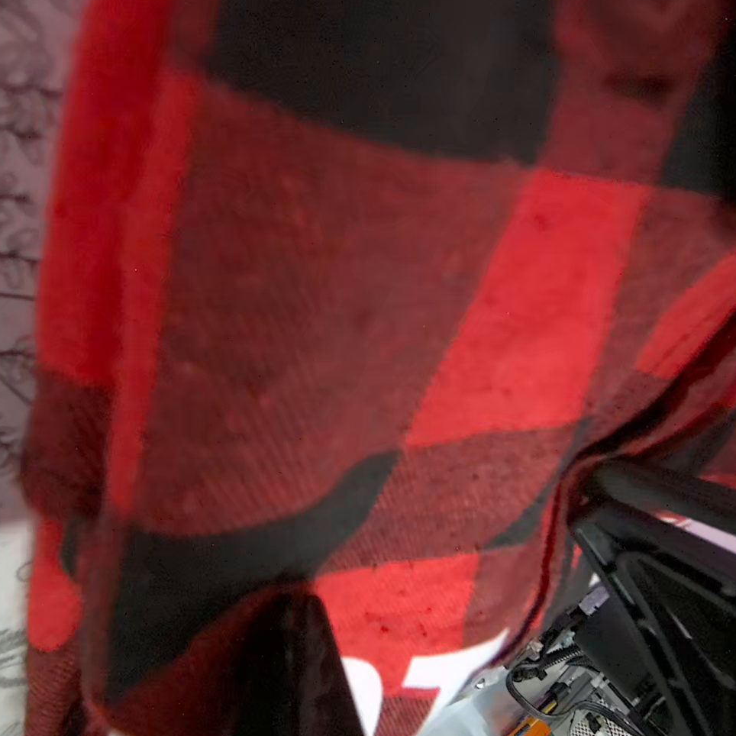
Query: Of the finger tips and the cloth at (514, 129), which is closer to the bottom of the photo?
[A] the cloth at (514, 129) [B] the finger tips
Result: B
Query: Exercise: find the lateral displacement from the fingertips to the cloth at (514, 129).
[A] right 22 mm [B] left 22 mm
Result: A
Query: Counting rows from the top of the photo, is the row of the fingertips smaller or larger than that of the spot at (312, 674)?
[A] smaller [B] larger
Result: A
